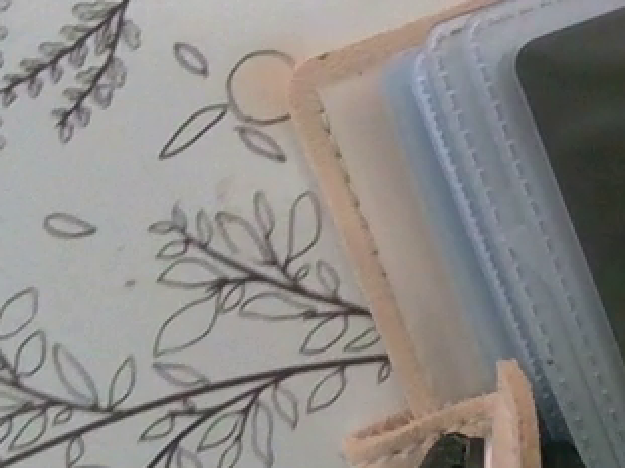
Find the distance between the spot at pixel (x=250, y=157) and the camera.
[A] 106 millimeters [B] 239 millimeters [C] 159 millimeters
A
Can you tell how far the spot at pixel (x=585, y=322) is from the camera?
[A] 50 millimeters [B] 104 millimeters [C] 214 millimeters [D] 443 millimeters
B
How far is the spot at pixel (x=9, y=250) from me, looking through this camera?
[A] 56 millimeters [B] 109 millimeters [C] 212 millimeters
B
Compute the depth of the spot at pixel (x=330, y=91) in camera coordinates.
[A] 32 millimeters [B] 58 millimeters [C] 106 millimeters
C
Looking at this photo, what's the depth of the spot at pixel (x=621, y=193)?
[A] 236 millimeters [B] 68 millimeters [C] 103 millimeters [D] 156 millimeters
C
Distance of the spot at pixel (x=585, y=322) relative to the spot at pixel (x=330, y=91)?
[A] 22 millimeters [B] 12 millimeters [C] 42 millimeters
C
Along the viewing direction, how far away is the spot at pixel (x=113, y=133)?
[A] 164 millimeters [B] 46 millimeters [C] 71 millimeters [D] 108 millimeters
D
